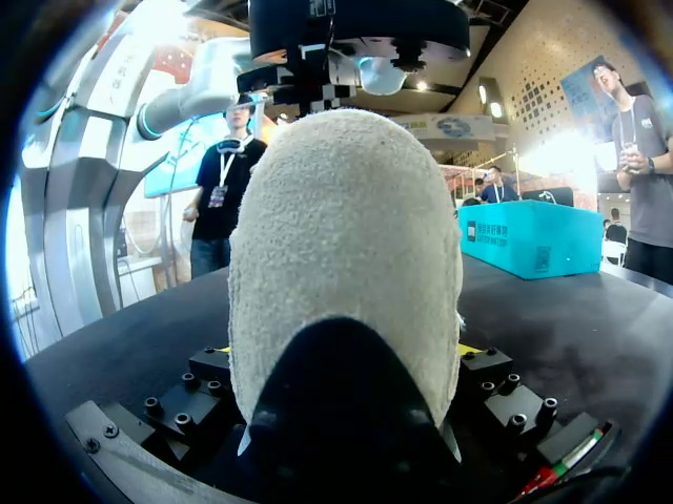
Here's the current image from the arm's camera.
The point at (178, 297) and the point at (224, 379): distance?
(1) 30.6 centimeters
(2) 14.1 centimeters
1
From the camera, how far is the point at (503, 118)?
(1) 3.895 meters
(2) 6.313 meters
1
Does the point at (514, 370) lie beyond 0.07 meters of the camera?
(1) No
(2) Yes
2
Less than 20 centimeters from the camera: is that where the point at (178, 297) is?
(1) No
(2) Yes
1
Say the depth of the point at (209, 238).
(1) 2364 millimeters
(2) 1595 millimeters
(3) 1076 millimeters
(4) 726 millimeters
3
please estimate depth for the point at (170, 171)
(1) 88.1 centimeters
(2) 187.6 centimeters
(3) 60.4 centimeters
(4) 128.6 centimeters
4
